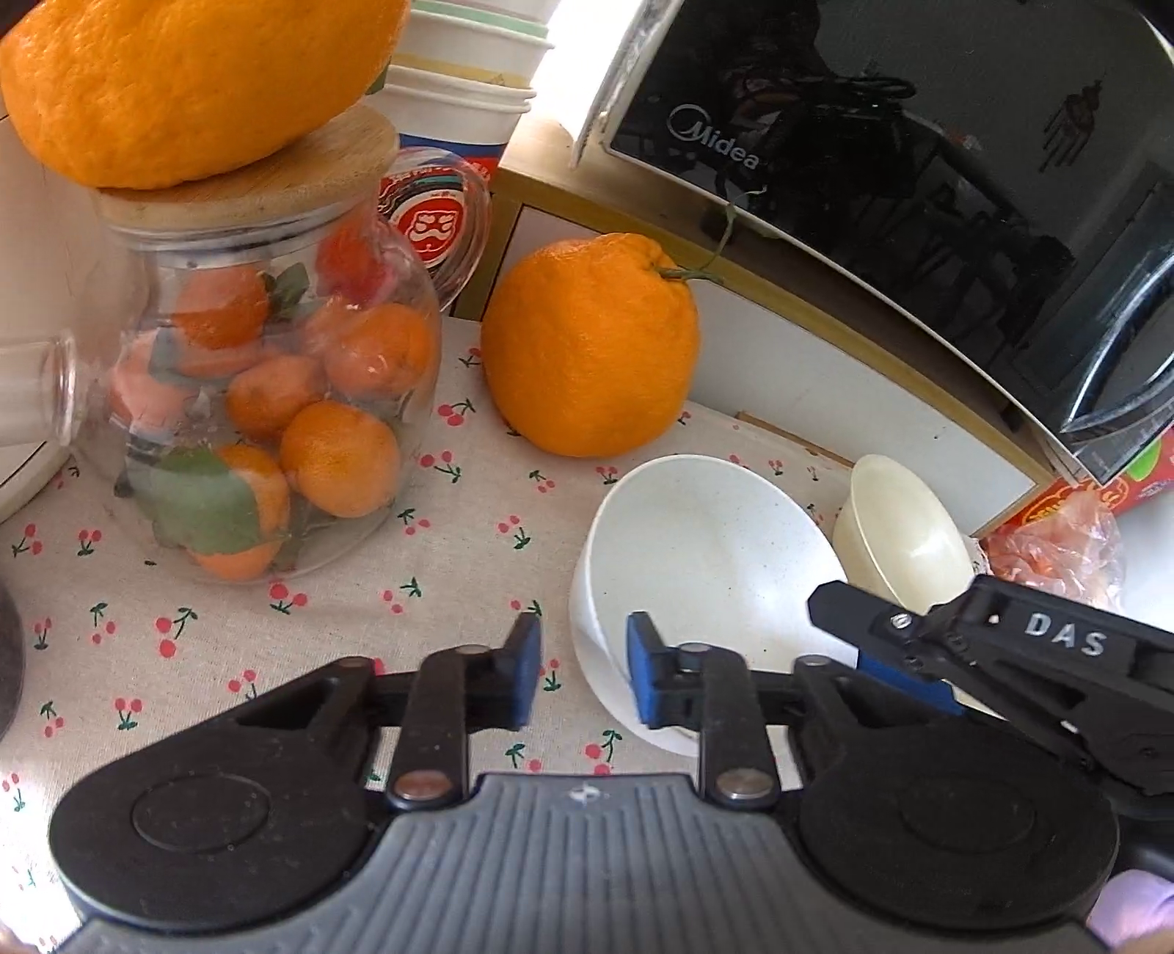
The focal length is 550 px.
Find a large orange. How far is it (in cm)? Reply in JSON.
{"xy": [591, 344], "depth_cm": 19.2}
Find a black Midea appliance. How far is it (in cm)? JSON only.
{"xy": [916, 176], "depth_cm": 16.8}
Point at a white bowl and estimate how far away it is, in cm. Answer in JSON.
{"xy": [705, 558], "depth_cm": 20.7}
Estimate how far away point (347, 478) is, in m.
0.161
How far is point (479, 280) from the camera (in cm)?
27.4
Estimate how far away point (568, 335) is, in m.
0.193
